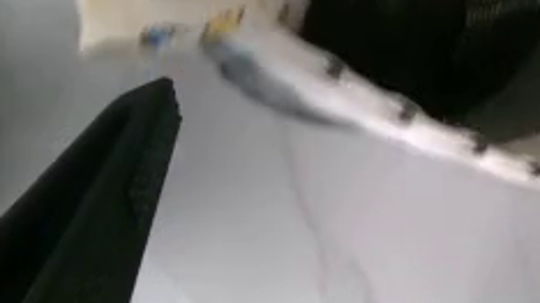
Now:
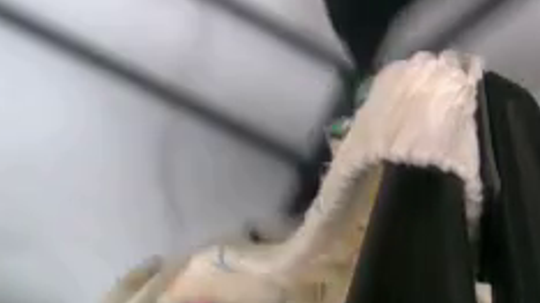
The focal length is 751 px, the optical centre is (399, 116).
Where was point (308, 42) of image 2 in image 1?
out of view
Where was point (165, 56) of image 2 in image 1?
out of view
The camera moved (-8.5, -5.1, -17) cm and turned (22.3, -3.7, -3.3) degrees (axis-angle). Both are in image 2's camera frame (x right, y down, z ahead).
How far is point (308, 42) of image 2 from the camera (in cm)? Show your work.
In image 1: out of view, so can't triangulate
Depth ≈ 98.9 cm
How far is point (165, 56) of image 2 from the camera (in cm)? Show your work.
In image 1: out of view, so can't triangulate
Depth ≈ 90.3 cm
